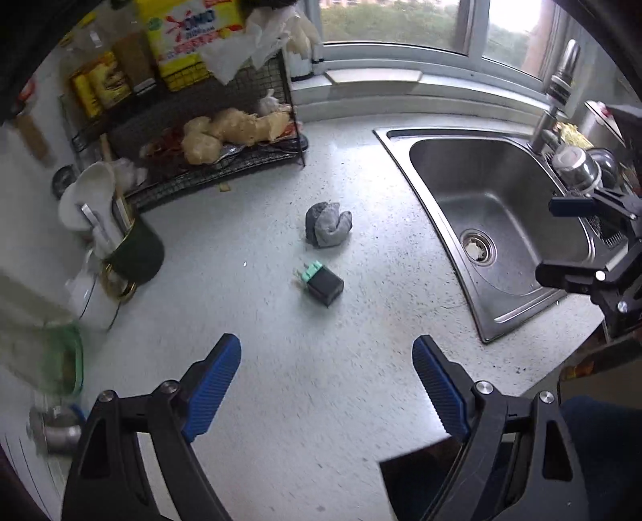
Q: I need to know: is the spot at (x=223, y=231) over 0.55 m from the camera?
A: Nope
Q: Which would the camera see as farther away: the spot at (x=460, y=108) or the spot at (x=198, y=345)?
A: spot at (x=460, y=108)
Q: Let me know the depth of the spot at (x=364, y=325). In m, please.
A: 0.259
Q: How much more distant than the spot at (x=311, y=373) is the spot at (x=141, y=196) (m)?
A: 0.110
